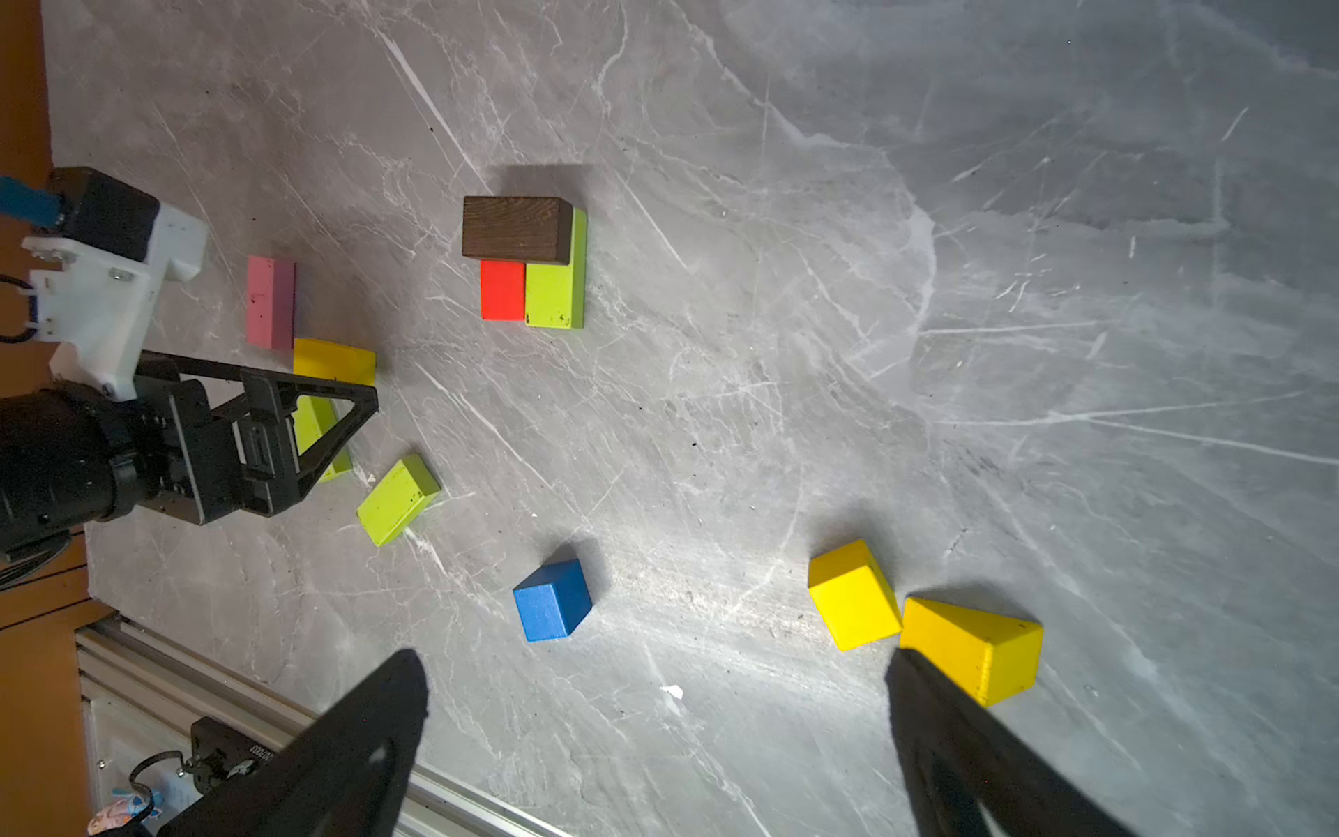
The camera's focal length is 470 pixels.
How much distance separates the camera from the yellow wooden cube near (848, 585)?
A) 3 inches B) 2 inches C) 5 inches D) 8 inches
=> D
Please tell me whether the brown bar near (513, 228) or the pink block is farther from the camera.
A) the pink block B) the brown bar
=> A
Measure how far the pink block near (272, 274) and the brown bar near (513, 228) are from each other.
A) 4 inches B) 8 inches
=> B
check: width of the yellow wooden cube near (848, 585) < 3.1 inches?
A) Yes B) No
=> A
